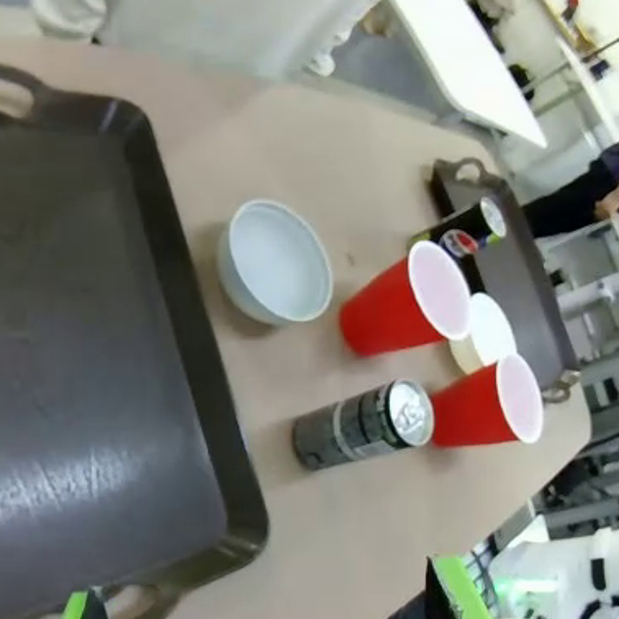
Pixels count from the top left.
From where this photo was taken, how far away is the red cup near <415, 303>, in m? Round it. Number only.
0.55
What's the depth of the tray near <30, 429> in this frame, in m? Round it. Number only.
0.38
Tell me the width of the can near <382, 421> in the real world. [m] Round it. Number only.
0.05
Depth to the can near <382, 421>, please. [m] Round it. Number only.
0.47
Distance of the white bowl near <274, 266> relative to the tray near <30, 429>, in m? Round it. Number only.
0.29
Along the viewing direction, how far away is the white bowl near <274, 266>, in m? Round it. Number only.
0.56
